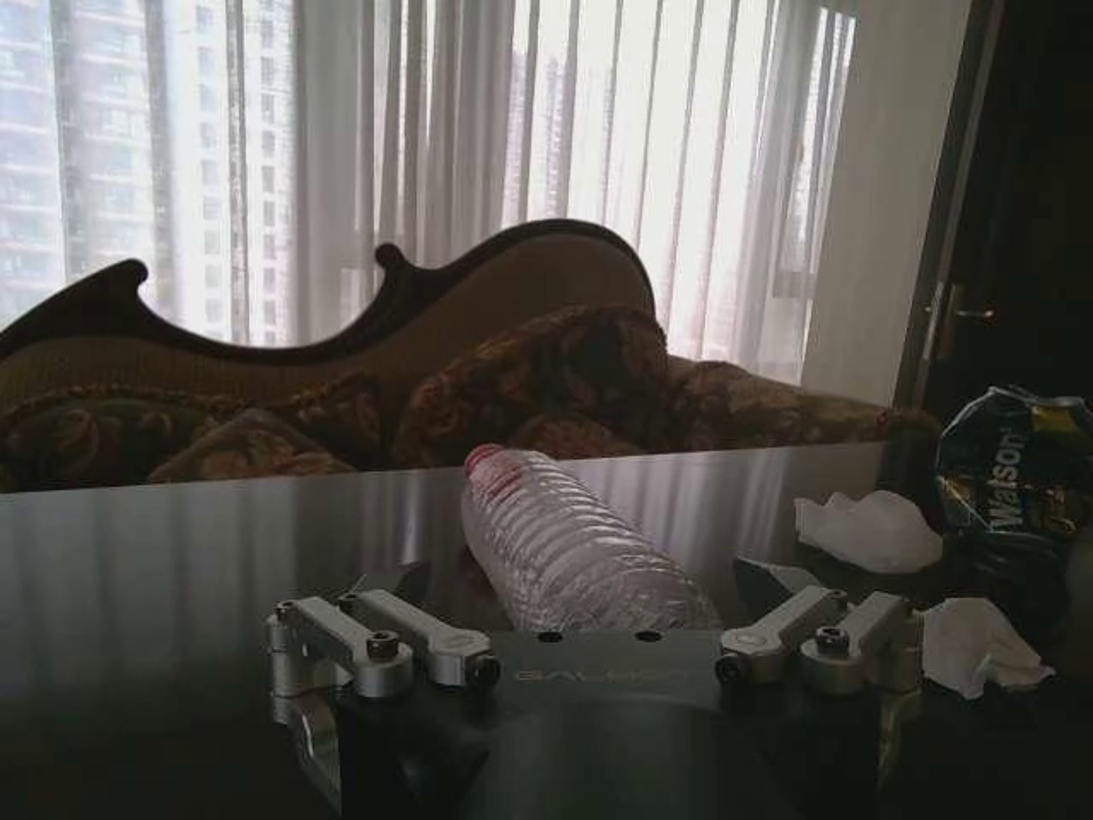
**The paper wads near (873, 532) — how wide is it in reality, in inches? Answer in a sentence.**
To fit around the paper wads near (873, 532), the fingers should spread 2 inches.

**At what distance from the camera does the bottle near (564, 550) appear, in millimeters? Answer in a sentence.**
In camera coordinates, the bottle near (564, 550) has a depth of 244 millimeters.

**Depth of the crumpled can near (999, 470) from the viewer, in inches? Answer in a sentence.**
The distance from the camera to the crumpled can near (999, 470) is 17 inches.

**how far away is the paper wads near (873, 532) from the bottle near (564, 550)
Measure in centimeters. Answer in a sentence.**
The real-world distance between the bottle near (564, 550) and the paper wads near (873, 532) is approximately 22 centimeters.

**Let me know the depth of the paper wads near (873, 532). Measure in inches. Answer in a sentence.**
In camera coordinates, the paper wads near (873, 532) has a depth of 15 inches.

